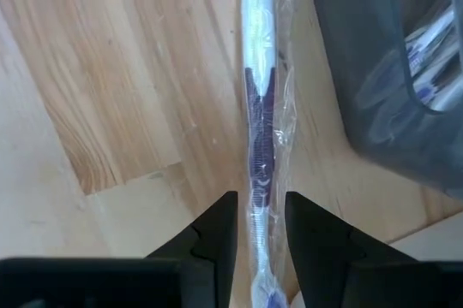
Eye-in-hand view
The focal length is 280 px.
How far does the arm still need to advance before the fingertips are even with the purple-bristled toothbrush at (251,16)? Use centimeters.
About 3 cm along the axis.
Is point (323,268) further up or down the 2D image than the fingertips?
In the 2D image, point (323,268) appears further down.
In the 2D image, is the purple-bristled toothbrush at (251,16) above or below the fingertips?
The purple-bristled toothbrush at (251,16) appears above the fingertips in the 2D image.
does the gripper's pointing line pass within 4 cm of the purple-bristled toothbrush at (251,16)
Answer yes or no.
no
